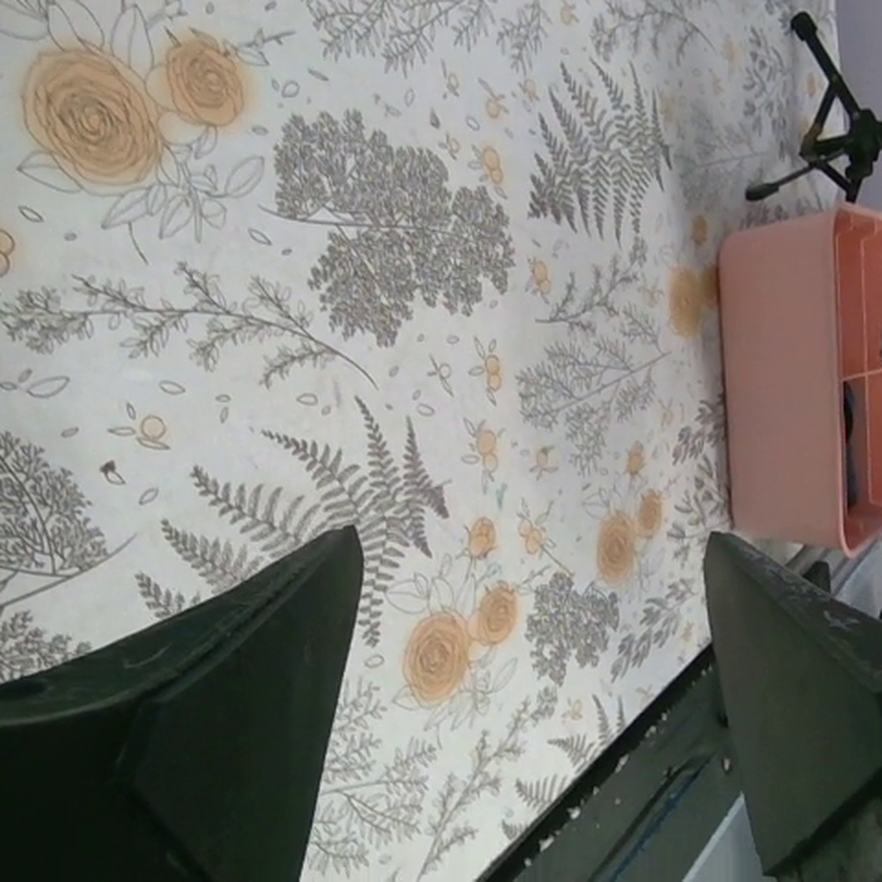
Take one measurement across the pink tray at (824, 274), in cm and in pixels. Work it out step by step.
Actual span ≈ 21.7 cm
Opposite edges: (829, 212), (829, 546)
Span in the image = 546 - 212 = 334 px
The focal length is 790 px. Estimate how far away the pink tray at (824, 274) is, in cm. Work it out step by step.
Depth = focal length * actual span / span in the image = 790 * 21.7 / 334 = 51.3 cm
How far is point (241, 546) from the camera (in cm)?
27.2
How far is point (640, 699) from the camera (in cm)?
48.5
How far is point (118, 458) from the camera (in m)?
0.24
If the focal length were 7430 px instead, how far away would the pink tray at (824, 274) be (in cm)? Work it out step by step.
Depth = focal length * actual span / span in the image = 7430 * 21.7 / 334 = 482.7 cm
